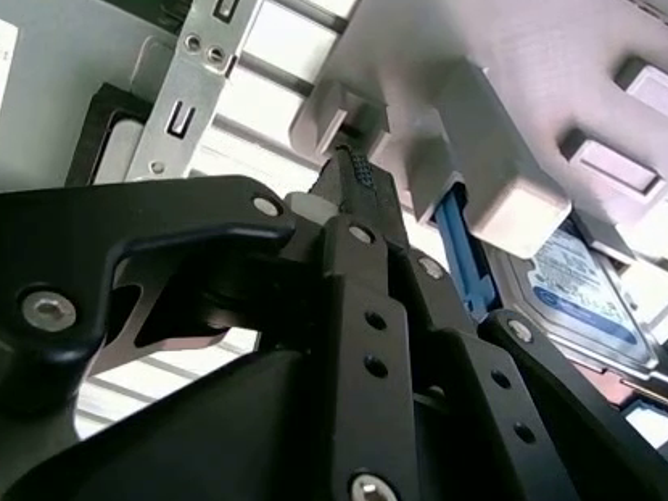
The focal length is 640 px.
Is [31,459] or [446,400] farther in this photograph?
[446,400]

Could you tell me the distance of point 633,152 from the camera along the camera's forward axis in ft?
1.21

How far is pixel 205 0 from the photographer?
0.538ft

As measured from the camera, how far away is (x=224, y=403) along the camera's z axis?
0.08 metres

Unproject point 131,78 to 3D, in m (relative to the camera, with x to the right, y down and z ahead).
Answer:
(-0.061, -0.052, 0.187)

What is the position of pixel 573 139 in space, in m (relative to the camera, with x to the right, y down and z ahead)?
(0.135, -0.063, 0.361)

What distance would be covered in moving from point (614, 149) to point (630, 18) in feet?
0.24

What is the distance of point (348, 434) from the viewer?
2.79 inches

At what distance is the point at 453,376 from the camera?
98mm

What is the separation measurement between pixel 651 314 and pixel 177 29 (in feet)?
1.28

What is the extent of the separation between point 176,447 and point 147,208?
4.2 cm

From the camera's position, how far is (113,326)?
0.10m

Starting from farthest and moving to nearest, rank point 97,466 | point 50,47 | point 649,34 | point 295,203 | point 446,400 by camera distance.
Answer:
point 649,34, point 50,47, point 295,203, point 446,400, point 97,466

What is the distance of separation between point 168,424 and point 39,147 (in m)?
0.16

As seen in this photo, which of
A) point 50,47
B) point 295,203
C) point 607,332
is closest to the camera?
point 295,203

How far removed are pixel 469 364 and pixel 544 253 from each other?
242mm

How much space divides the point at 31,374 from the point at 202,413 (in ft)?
0.06

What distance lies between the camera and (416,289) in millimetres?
120

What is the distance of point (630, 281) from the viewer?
43.0 centimetres

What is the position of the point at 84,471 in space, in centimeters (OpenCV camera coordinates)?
(-2.4, 2.1, 6.0)

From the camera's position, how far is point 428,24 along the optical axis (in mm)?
330

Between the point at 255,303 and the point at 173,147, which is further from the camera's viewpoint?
the point at 173,147

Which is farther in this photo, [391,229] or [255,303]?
[391,229]
